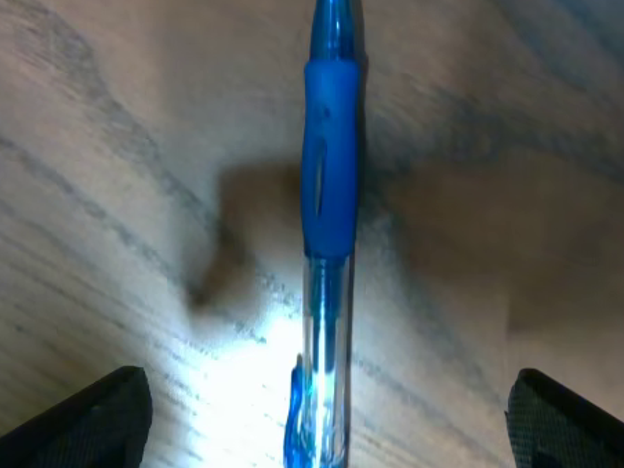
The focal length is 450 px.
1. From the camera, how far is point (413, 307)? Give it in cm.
10.9
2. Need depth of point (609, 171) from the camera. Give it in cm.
9.5
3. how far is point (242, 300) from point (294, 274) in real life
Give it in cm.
1.5
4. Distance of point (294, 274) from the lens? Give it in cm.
11.0
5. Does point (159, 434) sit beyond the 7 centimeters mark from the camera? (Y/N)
Y
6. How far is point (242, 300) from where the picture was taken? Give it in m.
0.113
